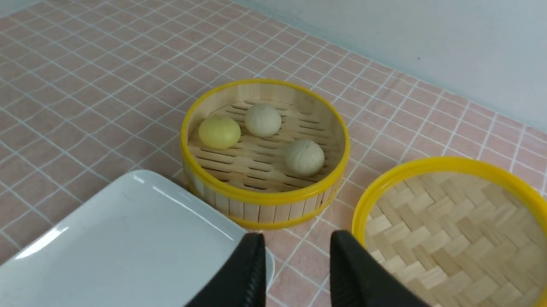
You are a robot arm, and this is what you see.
camera-to-spot at <468, 190> distance ... 0.490 m
the spot at <199, 93> depth (from camera) ... 0.665 m
the spot at <465, 201> to the spot at <199, 93> dist ... 0.444 m
the spot at <14, 155>–the spot at <73, 138> distance ... 0.079 m
